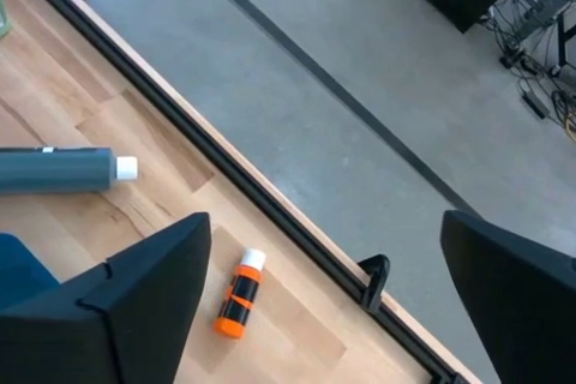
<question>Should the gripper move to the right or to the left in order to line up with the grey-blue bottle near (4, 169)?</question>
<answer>Left.</answer>
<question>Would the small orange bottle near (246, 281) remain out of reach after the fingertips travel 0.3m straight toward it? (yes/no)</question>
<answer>Yes.</answer>
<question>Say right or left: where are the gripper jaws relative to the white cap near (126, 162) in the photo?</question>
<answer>Right.</answer>
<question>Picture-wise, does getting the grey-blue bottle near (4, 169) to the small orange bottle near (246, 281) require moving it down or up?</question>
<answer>Down.</answer>
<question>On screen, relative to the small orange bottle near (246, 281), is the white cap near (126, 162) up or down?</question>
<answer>Up.</answer>
